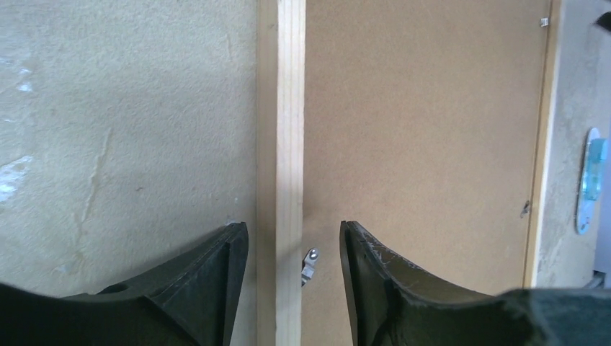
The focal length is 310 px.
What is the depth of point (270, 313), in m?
0.156
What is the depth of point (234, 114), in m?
0.145
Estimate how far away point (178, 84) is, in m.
0.130
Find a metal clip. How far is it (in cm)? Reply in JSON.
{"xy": [308, 263], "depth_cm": 17.5}
